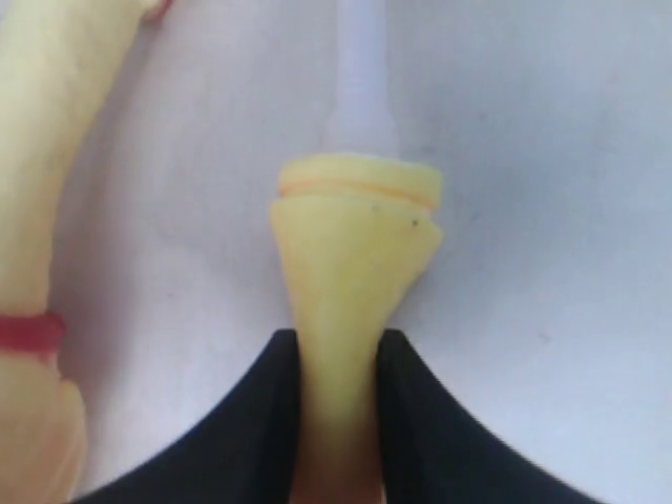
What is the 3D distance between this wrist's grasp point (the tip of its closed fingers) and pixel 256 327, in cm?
3.2

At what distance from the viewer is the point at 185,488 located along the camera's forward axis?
0.061 meters

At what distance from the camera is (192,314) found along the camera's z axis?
143mm

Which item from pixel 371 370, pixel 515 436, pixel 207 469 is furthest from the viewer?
pixel 515 436

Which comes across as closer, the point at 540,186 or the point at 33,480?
the point at 33,480

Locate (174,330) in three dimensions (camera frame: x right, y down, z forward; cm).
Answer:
(-4.4, 2.8, 14.3)

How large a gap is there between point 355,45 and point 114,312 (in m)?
0.103

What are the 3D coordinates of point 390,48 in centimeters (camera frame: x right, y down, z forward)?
(1.7, -5.4, 15.4)

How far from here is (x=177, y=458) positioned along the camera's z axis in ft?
0.216

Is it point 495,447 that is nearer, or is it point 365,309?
point 495,447

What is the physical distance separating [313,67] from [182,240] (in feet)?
0.210

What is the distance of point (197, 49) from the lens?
158mm

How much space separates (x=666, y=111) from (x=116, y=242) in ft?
0.523

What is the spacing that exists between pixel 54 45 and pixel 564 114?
0.132 meters

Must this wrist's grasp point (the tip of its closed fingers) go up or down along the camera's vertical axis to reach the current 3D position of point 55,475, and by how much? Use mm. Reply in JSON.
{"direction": "down", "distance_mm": 19}

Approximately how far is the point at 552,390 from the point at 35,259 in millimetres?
128

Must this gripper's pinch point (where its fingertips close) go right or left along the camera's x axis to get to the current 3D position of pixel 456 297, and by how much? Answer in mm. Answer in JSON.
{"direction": "right", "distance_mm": 31}

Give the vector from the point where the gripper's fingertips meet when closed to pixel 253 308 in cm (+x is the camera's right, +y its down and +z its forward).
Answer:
(-2.4, -1.0, 2.3)

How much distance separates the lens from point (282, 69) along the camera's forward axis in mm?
155

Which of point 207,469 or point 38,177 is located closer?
point 207,469

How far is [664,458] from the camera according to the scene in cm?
13.1

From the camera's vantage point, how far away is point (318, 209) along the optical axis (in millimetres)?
112

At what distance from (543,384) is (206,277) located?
0.310 ft

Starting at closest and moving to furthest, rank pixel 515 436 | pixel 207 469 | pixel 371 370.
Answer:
1. pixel 207 469
2. pixel 371 370
3. pixel 515 436

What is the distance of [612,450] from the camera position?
5.18 inches

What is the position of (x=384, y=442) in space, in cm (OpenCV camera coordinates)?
(0.7, 3.0, 7.3)

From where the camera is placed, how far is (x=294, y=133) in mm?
151
